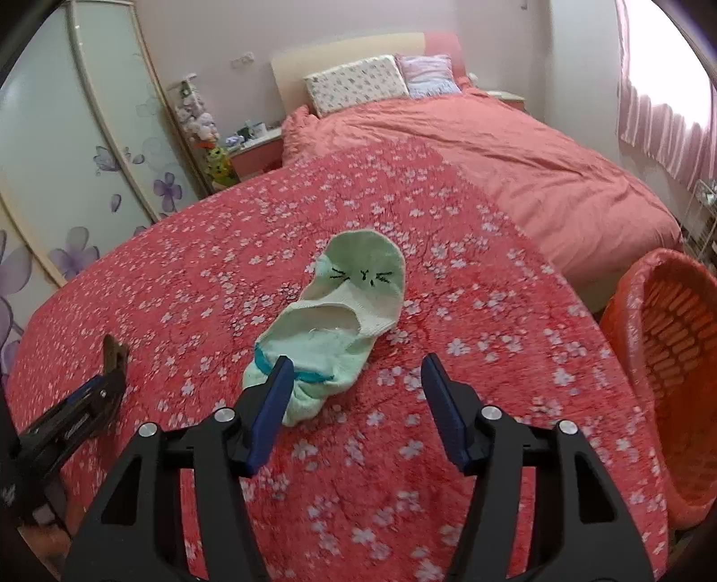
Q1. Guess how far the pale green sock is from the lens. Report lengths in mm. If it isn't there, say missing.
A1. about 162 mm

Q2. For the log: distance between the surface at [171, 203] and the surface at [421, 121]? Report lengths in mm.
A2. about 1646 mm

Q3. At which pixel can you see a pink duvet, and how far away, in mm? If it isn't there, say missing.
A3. [515, 148], 868 mm

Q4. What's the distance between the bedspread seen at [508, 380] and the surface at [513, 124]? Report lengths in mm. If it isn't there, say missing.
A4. about 1482 mm

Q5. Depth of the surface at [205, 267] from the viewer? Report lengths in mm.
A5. about 247 mm

